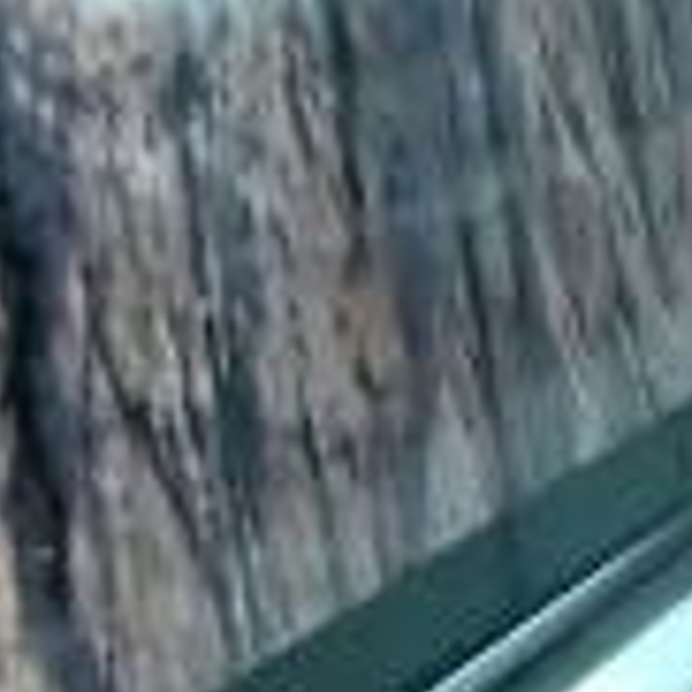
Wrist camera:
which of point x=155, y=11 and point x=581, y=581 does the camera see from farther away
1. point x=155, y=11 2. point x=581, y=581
2

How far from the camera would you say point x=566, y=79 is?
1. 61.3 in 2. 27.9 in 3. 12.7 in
2

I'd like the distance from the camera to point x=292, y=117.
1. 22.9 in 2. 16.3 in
1

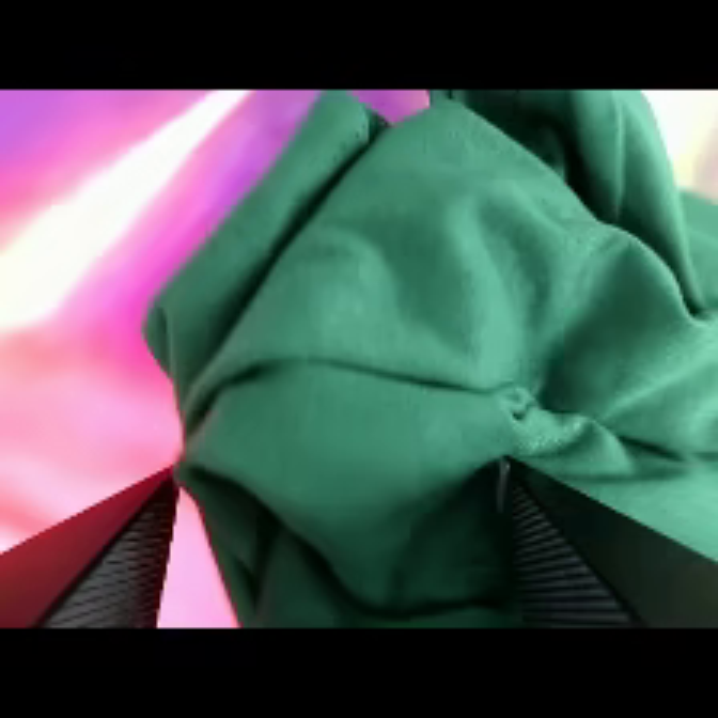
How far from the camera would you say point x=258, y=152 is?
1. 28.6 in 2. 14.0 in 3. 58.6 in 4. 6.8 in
4

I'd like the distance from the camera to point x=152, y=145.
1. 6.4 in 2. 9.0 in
1

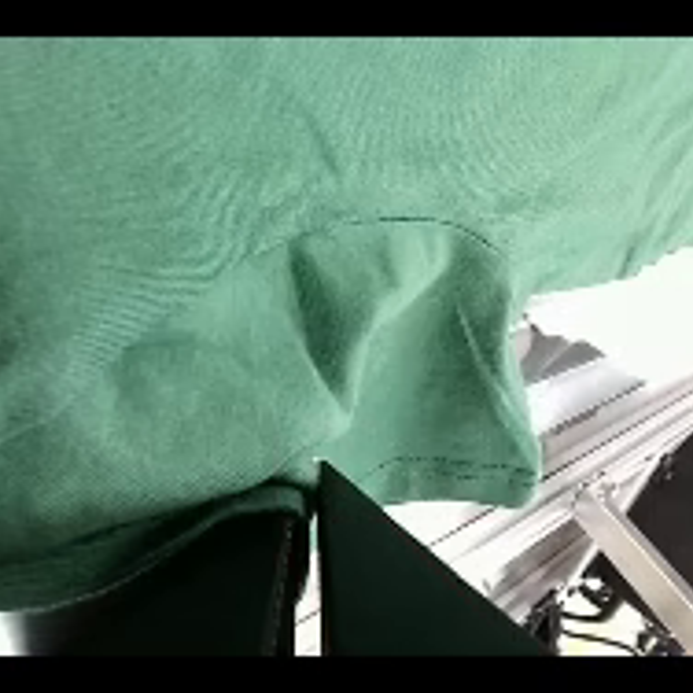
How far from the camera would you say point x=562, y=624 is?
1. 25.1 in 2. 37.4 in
1

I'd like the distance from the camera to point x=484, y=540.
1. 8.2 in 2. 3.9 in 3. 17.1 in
3

